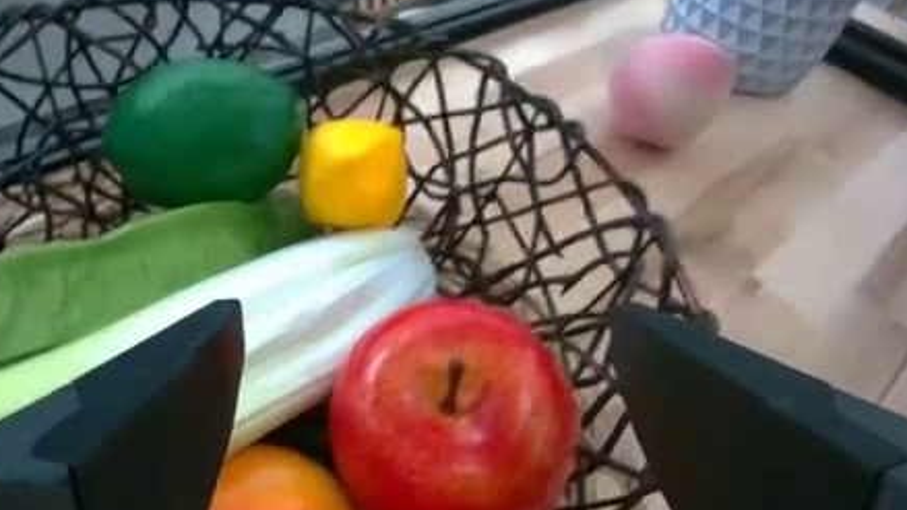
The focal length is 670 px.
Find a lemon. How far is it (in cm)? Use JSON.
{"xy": [354, 172], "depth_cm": 27.6}
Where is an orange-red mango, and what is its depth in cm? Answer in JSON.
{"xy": [267, 494], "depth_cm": 20.4}
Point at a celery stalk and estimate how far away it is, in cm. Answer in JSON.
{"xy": [263, 321], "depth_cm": 23.3}
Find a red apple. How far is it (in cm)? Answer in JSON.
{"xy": [453, 424], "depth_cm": 20.0}
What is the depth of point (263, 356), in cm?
22.5
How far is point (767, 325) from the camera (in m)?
0.38
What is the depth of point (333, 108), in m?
0.46
